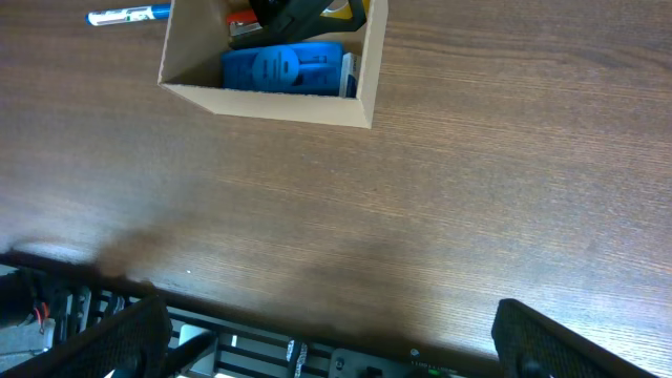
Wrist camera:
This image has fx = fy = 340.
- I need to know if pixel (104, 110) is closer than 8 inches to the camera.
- Nope
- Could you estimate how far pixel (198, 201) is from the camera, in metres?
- I'd estimate 0.413 metres.
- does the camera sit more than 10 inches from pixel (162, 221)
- Yep
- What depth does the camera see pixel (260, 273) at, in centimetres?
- 39.2 centimetres, roughly.
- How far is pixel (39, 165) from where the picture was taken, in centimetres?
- Pixel (39, 165) sits about 46.5 centimetres away.
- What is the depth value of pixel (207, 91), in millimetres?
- Its depth is about 313 millimetres.
